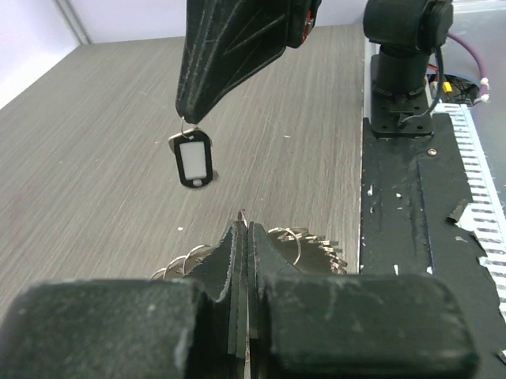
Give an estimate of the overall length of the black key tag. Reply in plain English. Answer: Best guess, 3.3 centimetres.
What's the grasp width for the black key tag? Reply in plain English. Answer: Close to 2.0 centimetres.
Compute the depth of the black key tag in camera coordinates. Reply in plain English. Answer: I'd estimate 17.7 centimetres.
